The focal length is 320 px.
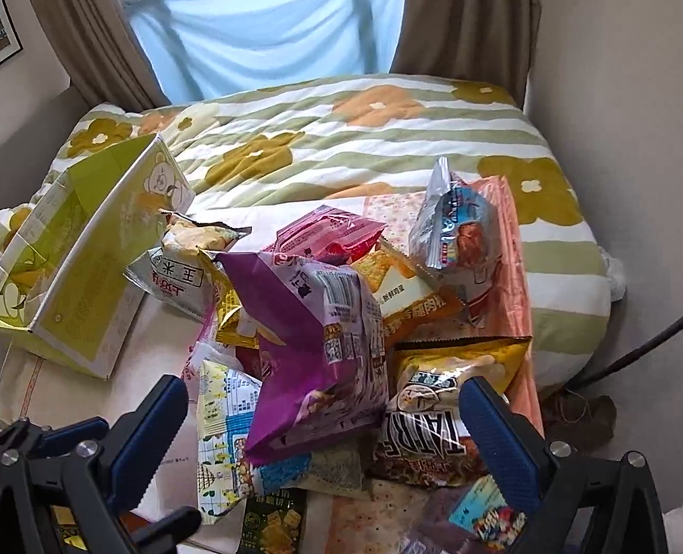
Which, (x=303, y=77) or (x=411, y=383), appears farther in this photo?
(x=303, y=77)

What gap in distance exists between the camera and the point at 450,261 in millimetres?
216

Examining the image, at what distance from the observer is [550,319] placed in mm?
465

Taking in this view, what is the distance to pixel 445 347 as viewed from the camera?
0.238 m

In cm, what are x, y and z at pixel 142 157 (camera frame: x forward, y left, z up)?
(31.6, 23.7, 14.8)

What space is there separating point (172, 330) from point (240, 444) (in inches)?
7.88

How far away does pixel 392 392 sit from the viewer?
0.773 ft

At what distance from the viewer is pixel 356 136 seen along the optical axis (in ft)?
2.725

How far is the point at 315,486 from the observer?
187 mm

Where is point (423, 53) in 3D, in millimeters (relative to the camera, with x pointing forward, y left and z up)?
(1042, -348, 907)

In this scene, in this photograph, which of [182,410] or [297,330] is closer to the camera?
[182,410]

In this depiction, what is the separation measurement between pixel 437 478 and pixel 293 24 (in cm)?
160.8

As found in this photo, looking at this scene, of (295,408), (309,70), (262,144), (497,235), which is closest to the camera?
(295,408)

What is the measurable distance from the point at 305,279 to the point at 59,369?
412 millimetres

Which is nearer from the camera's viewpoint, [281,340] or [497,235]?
[281,340]

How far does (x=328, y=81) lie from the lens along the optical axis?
104.6 centimetres

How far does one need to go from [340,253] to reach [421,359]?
11.6cm

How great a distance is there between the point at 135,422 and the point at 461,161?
793mm

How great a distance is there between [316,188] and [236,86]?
112.9 centimetres

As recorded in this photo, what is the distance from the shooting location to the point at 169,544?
8.7 centimetres

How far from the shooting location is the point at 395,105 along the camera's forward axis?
912mm

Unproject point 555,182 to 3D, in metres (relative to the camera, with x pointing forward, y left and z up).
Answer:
(0.609, -0.503, 0.223)

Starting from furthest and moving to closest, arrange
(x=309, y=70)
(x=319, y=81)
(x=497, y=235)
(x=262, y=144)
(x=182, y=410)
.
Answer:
1. (x=309, y=70)
2. (x=319, y=81)
3. (x=262, y=144)
4. (x=497, y=235)
5. (x=182, y=410)
